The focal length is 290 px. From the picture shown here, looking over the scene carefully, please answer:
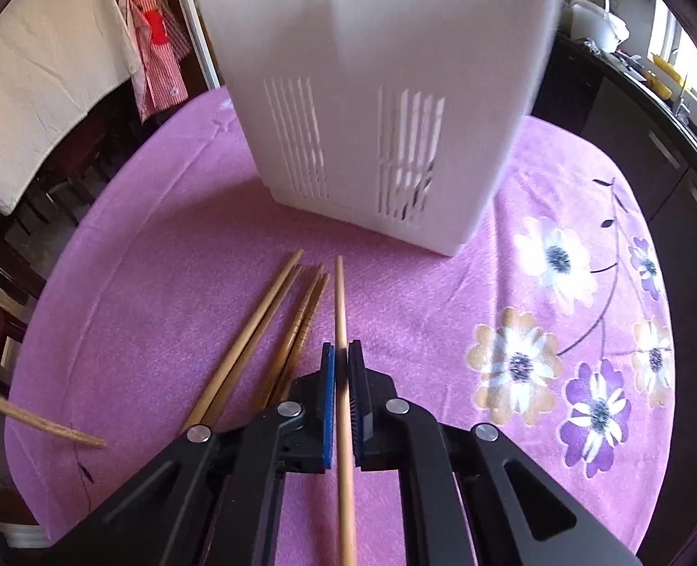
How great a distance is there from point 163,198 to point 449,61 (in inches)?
9.48

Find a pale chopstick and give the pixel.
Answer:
(341, 311)

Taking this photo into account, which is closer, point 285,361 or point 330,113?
point 330,113

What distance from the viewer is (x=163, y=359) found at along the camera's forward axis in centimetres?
14.1

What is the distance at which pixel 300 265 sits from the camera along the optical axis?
0.165 m

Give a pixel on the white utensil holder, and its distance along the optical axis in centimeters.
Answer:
[377,115], 10.0 centimeters

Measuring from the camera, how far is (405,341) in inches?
5.59

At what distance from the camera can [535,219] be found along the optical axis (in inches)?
6.94

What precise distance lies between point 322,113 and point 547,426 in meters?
0.190

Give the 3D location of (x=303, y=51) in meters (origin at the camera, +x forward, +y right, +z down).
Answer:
(0.082, -0.016, -0.088)

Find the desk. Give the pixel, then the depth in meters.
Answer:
(152, 265), 0.174 meters

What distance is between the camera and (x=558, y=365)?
0.418 ft

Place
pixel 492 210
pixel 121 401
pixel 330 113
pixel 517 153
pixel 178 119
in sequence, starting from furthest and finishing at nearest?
pixel 178 119 → pixel 517 153 → pixel 492 210 → pixel 121 401 → pixel 330 113

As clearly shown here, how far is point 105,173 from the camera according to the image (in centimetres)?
143.7

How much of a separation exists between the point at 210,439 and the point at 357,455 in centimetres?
4.0

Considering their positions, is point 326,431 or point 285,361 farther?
point 285,361

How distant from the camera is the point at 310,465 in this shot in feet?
0.212

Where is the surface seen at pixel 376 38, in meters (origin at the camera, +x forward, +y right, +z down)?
(0.069, 0.010, -0.081)

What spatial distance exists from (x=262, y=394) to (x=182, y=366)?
0.053 meters

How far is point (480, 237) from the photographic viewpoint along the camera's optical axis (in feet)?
0.558
